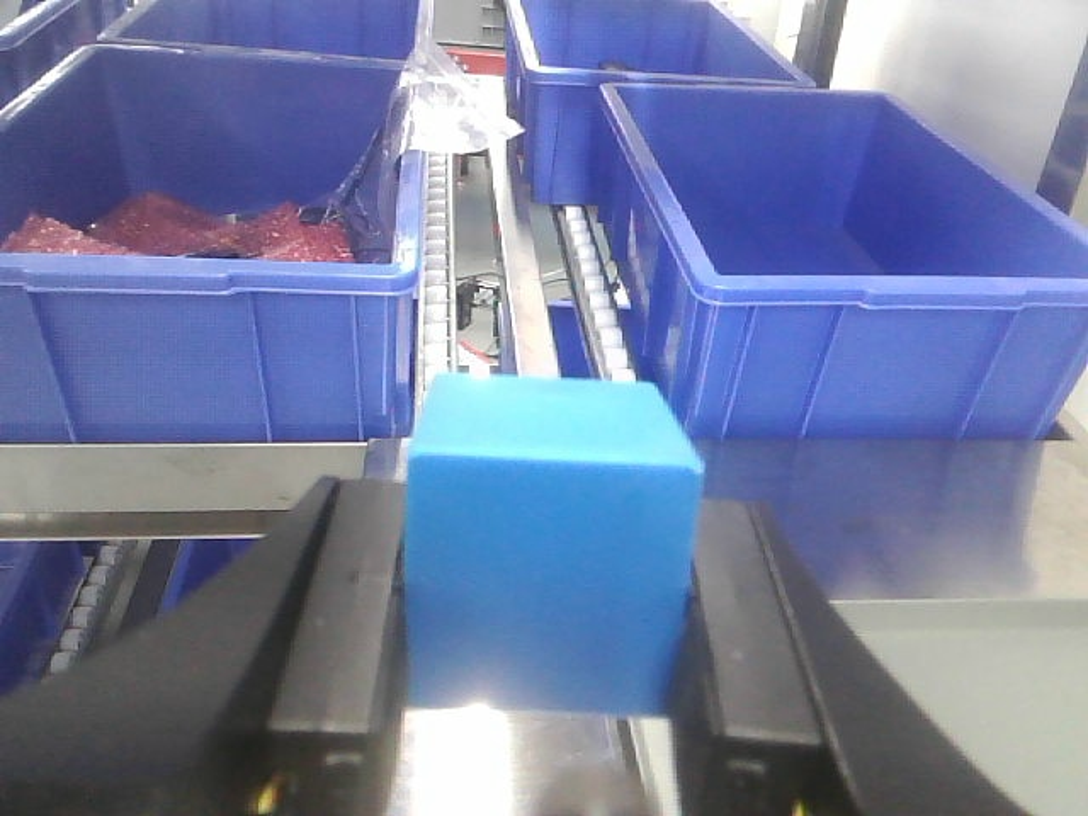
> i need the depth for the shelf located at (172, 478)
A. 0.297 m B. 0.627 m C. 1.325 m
B
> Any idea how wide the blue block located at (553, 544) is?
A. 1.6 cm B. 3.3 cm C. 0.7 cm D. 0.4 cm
B
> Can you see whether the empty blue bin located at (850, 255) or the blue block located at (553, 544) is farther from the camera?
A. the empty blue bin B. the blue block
A
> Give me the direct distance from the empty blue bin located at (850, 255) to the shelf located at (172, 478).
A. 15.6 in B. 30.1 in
B
